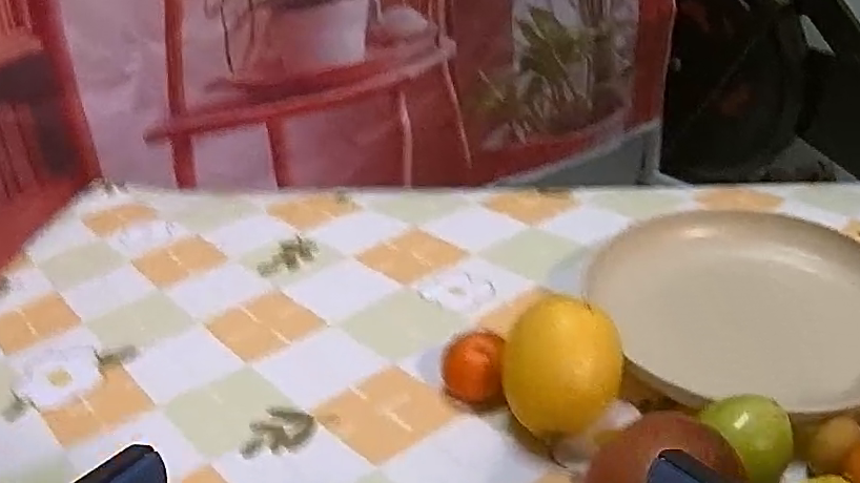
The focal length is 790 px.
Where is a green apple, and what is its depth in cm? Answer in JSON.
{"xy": [753, 425], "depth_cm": 28.6}
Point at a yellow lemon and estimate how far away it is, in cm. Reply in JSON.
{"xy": [560, 369], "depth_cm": 33.3}
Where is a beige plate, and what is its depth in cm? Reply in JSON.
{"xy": [723, 302], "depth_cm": 42.0}
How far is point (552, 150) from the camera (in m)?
1.285
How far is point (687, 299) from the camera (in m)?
0.427
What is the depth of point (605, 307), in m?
0.410
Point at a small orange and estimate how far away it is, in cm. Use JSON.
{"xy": [472, 359], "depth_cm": 37.1}
